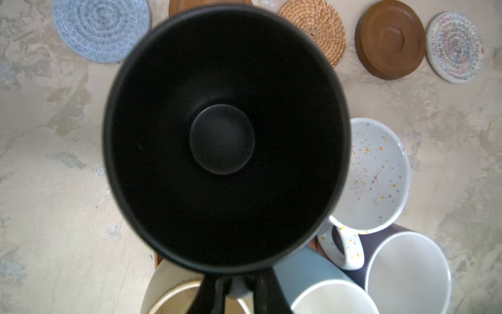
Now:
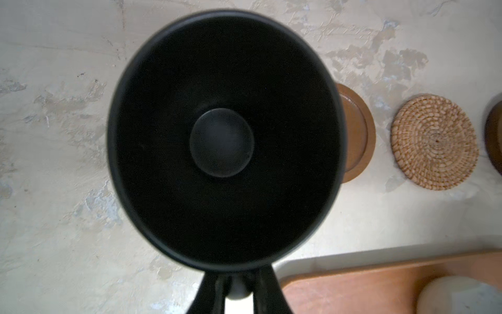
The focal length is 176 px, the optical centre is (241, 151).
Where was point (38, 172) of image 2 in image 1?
out of view
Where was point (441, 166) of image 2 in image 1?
hidden
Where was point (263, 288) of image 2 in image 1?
on the gripper
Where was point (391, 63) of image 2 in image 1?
out of view
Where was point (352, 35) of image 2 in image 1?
out of view
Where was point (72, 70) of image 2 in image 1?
out of view
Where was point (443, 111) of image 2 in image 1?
[319, 10]
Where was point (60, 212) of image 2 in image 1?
out of view
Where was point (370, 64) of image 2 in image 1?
out of view
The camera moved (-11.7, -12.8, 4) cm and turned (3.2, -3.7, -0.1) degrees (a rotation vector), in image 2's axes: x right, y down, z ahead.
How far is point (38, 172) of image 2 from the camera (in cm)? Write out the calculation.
Match in image 1: out of view, so can't triangulate
Depth by eye ≈ 18.2 cm
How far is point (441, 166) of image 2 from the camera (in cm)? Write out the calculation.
Match in image 1: hidden, so can't triangulate
Depth by eye ≈ 20.5 cm
